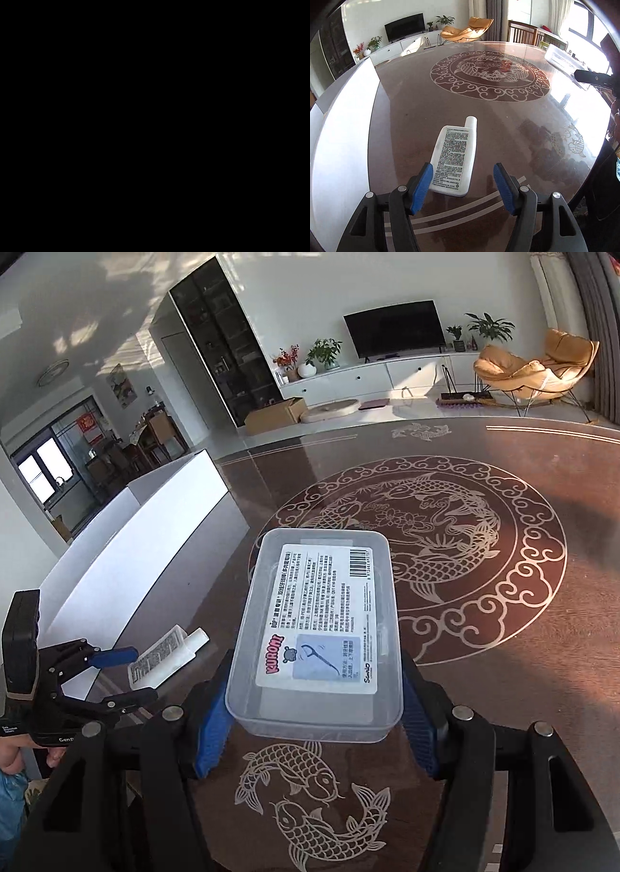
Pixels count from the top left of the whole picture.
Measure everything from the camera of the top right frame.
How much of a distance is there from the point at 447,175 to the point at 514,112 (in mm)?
151

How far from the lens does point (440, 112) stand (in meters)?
0.20

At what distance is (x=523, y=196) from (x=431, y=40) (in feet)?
9.77

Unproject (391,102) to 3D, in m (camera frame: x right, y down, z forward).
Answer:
(-0.156, -0.072, 0.226)

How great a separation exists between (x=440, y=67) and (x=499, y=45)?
0.41 metres

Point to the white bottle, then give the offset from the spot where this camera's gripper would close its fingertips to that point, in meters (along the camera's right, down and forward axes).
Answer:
[454, 156], offset (-0.008, -0.009, 0.003)

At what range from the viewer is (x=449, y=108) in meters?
0.20

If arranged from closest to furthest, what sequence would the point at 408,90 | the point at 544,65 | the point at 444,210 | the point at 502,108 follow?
the point at 444,210 → the point at 502,108 → the point at 408,90 → the point at 544,65

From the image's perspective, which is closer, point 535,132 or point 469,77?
point 535,132

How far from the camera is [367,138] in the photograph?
172 millimetres

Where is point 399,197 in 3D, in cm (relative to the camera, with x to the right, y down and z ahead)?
(-4.1, 4.1, 6.3)

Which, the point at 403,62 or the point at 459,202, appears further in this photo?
the point at 403,62

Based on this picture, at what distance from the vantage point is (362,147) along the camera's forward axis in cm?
14.8

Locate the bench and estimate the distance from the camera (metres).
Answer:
(503, 124), 0.178 metres

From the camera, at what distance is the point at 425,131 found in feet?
0.58

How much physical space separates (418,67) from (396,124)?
243mm

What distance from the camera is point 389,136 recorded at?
174mm

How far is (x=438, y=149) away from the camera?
14.0 cm

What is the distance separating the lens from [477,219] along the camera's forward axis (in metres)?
0.11
